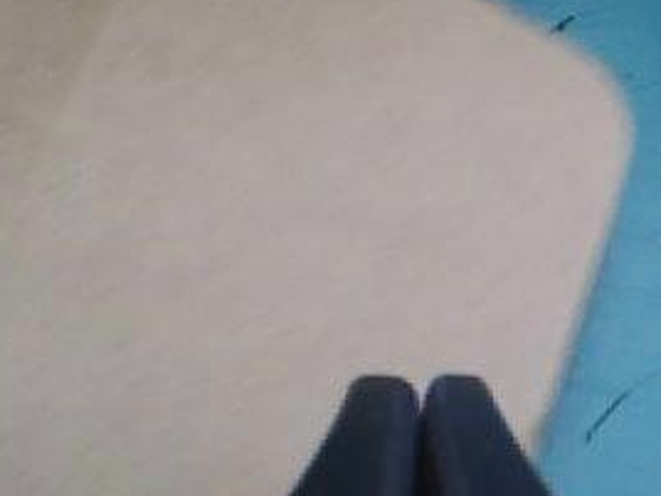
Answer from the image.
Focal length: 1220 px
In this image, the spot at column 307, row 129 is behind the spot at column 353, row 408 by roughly 13.0cm.
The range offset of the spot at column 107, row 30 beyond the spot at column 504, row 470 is 15.3cm.
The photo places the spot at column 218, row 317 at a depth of 23.1cm.
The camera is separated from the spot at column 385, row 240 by 23.2cm.
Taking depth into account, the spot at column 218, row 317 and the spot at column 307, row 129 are 4.1cm apart.
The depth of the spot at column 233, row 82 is 24.6cm.
